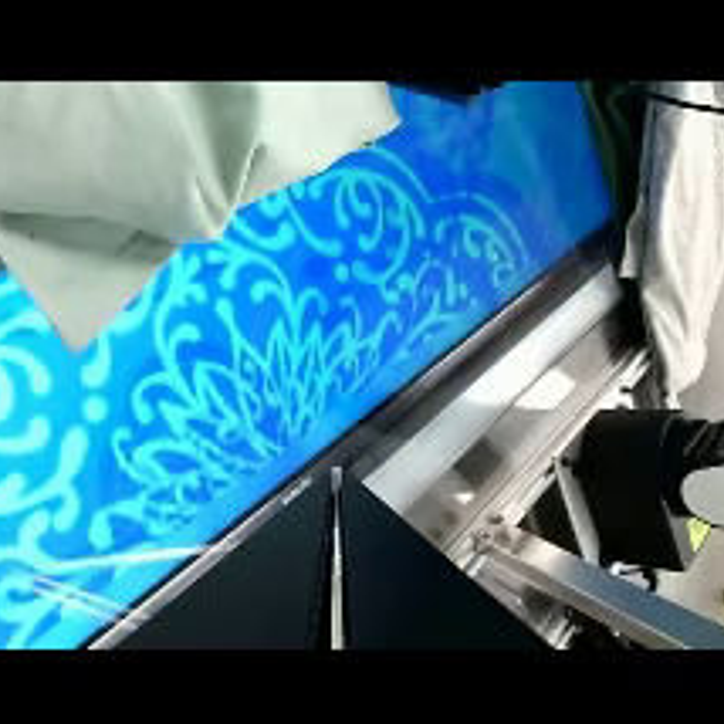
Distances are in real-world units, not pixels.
Q: what is distance between the spot at (282, 343) and the spot at (143, 377)
A: Looks like 10.5 centimeters.
Q: Checking: how far is the spot at (49, 184) from my camera right now?
A: The spot at (49, 184) sits about 35.1 centimeters away.
Q: what is distance of the spot at (434, 532) to the camera
A: 60.5 centimeters or so.
Q: Compare the depth of the spot at (143, 377) and the spot at (282, 343); which is closer to the camera?
A: It looks like the spot at (143, 377) is nearer.
